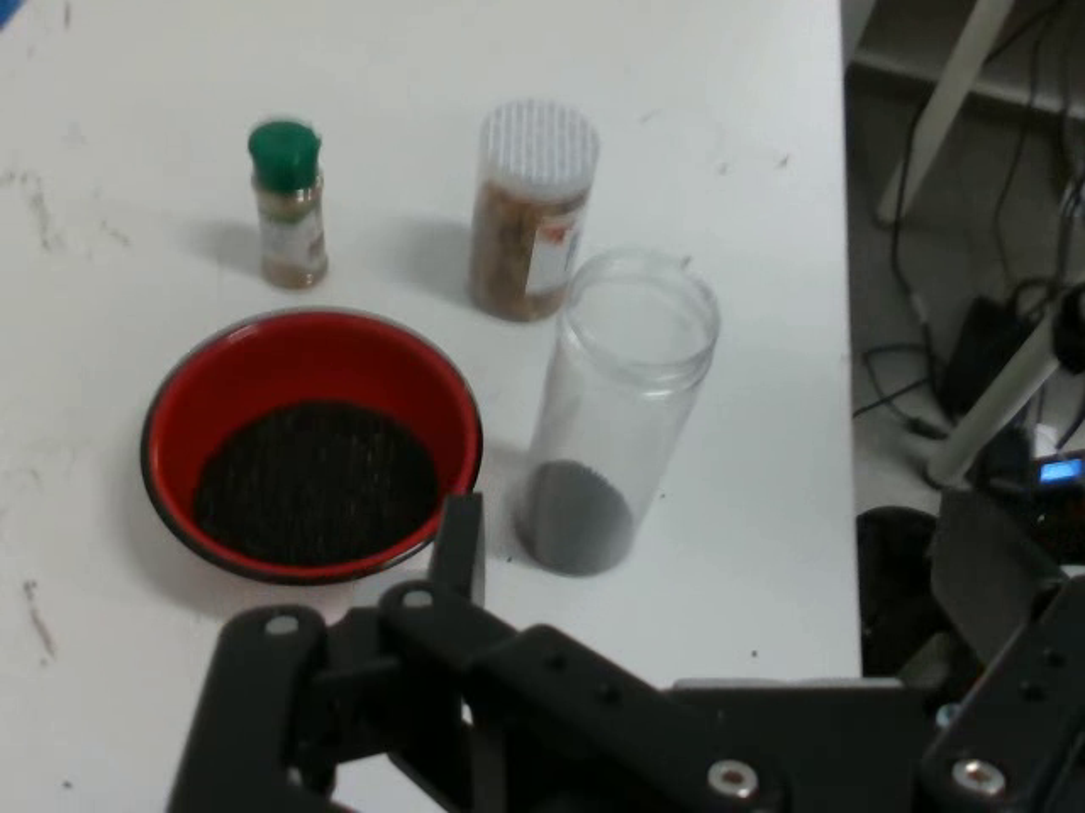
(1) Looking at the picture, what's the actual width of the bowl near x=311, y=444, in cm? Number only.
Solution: 15.5
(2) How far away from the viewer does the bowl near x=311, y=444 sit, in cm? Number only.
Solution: 51.0
